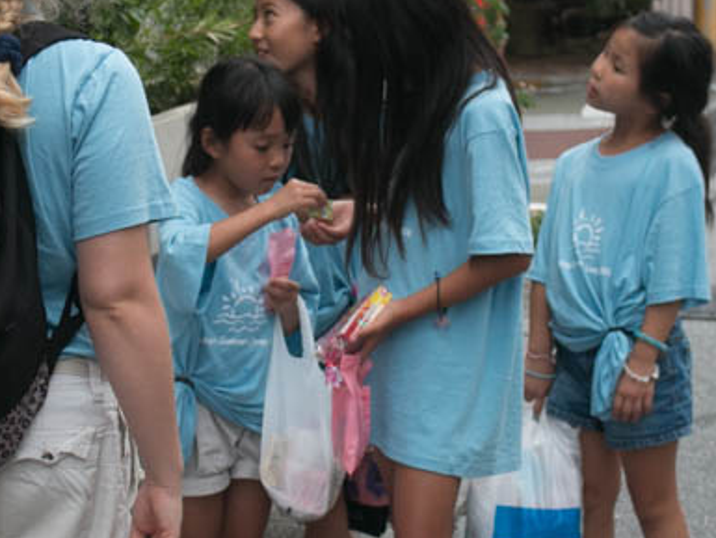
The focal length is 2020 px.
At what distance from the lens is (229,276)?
4334 mm

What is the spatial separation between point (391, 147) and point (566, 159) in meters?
0.99

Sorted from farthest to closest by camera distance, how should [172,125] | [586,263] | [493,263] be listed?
[172,125] > [586,263] > [493,263]

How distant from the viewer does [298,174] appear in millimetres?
4703

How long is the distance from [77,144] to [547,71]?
18.7 m

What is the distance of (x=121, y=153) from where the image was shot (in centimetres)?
295

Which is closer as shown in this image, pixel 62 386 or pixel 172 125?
pixel 62 386

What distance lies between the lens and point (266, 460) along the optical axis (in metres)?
4.12

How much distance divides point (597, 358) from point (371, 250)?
824 millimetres

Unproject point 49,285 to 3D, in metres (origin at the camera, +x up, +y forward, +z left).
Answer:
(-0.02, 3.02, 0.46)

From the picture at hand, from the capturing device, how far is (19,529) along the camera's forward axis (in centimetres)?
297

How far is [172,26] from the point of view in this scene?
661 centimetres

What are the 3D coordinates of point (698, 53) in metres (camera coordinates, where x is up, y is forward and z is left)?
(0.50, 4.66, -0.78)

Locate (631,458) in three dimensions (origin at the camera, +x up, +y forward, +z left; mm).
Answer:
(-449, 4805, -647)

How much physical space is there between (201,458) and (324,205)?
637 mm

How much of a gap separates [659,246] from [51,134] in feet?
6.68

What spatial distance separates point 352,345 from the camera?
3.99 metres

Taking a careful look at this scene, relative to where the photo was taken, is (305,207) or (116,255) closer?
(116,255)

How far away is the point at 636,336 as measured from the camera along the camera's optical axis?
4610mm

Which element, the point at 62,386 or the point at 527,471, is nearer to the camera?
the point at 62,386

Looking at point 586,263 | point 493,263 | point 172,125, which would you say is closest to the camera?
point 493,263

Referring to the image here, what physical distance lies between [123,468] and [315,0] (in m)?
1.81

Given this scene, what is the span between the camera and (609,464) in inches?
194
